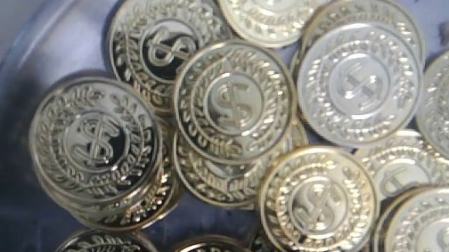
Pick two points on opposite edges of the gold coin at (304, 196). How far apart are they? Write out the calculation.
True span ≈ 3.4 cm
Edge pixels: (264, 177), (371, 228)
Span in the image = √((371 - 264)² + (228 - 177)²) = 119 px
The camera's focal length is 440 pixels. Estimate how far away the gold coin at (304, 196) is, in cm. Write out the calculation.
Distance = focal length · true span / span in the image = 440 · 3.4 / 119 = 12.6 cm
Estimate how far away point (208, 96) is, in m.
0.12
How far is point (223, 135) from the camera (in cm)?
12.1
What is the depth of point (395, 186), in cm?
12.6
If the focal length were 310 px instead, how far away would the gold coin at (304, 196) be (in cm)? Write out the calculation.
Distance = focal length · true span / span in the image = 310 · 3.4 / 119 = 8.9 cm
